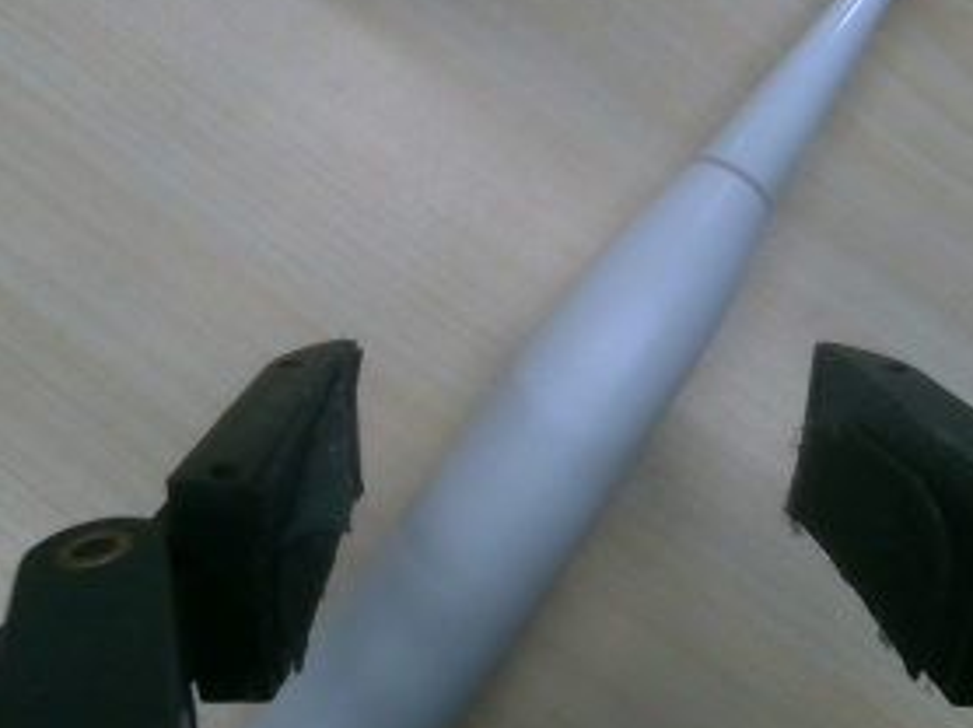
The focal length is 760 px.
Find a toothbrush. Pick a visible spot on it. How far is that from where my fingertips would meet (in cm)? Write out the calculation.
Where the fingertips would meet: at (569, 397), depth ≈ 11.2 cm
Toothbrush: at (421, 628), depth ≈ 12.0 cm
Ahead = object depth − fingertip depth = 12.0 − 11.2 = 0.8 cm
Right of the fingertips ≈ -2.3 cm
Down from the fingertips ≈ 3.7 cm
Straight-line distance = √(ahead² + right² + down²) = √(0.8² + (-2.3)² + 3.7²) = 4.4 cm
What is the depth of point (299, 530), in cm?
7.6
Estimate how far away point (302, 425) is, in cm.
7.9
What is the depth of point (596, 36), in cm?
14.7
